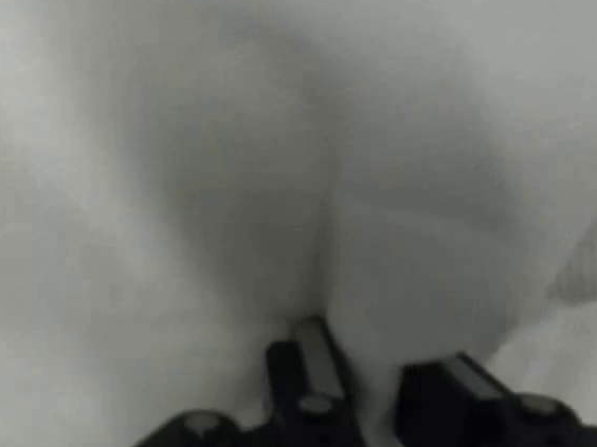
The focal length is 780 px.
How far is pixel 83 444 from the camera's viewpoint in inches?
7.02

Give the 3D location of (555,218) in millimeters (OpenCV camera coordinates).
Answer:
(50, -1, 159)

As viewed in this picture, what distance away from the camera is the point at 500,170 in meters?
0.154

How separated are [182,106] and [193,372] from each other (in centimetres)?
5.9

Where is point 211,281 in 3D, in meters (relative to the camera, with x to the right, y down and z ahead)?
(-0.019, 0.013, 0.167)

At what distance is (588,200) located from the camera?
16.0cm

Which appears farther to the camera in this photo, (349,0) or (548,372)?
(548,372)

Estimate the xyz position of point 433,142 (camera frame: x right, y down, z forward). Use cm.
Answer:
(2.5, -1.5, 15.3)

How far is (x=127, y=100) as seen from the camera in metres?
0.155

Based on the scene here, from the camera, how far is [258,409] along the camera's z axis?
0.565 ft

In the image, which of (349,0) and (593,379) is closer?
(349,0)

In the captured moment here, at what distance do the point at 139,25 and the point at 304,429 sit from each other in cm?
8.4

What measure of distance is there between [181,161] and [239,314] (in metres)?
0.036

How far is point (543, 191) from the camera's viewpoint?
157 mm

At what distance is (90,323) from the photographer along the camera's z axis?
169mm

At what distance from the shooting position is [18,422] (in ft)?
0.584

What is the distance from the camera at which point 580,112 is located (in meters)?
0.156

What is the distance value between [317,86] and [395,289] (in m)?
0.044

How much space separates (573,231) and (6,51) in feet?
0.387

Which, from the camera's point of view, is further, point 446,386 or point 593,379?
point 593,379
